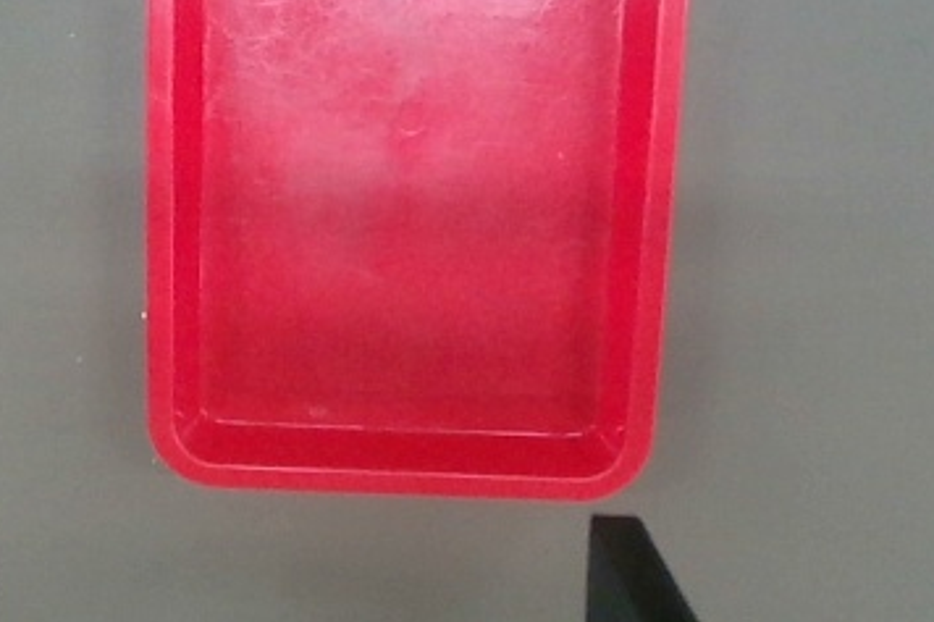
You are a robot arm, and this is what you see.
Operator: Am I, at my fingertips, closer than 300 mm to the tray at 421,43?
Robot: no
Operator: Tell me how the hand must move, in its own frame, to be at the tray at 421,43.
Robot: right 43 mm, up 81 mm, forward 375 mm
